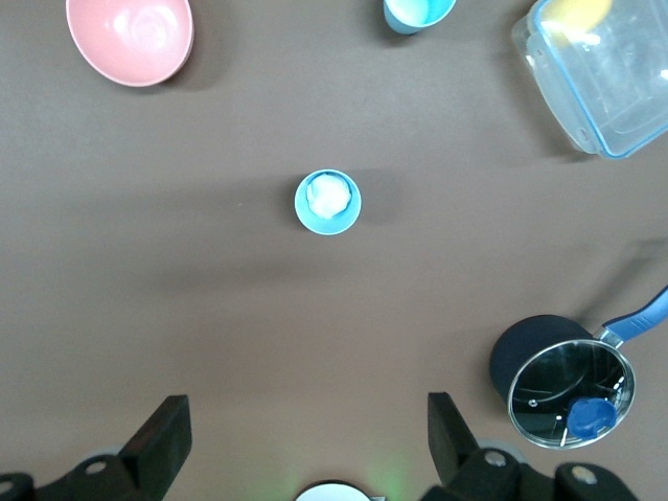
Prompt: How far is the spot at x=372, y=253 from me, looking through this camera, in mm? Format: JSON
Response: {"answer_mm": 572}

Prompt: How far is the spot at x=418, y=156 from me, looking through this camera, in mm? Format: JSON
Response: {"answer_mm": 534}

Prompt: How far is the spot at x=348, y=404 from me, looking through this camera, in mm? Format: JSON
Response: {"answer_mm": 643}

Prompt: How far is the spot at x=486, y=433 from me, looking through this camera, in mm? Format: JSON
Response: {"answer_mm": 663}

Prompt: How far is the spot at x=252, y=88 from me, looking through this camera, in mm? Format: JSON
Response: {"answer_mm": 509}

Prompt: How far is the spot at x=552, y=321 from me, looking through this camera, in mm? Format: JSON
Response: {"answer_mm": 581}

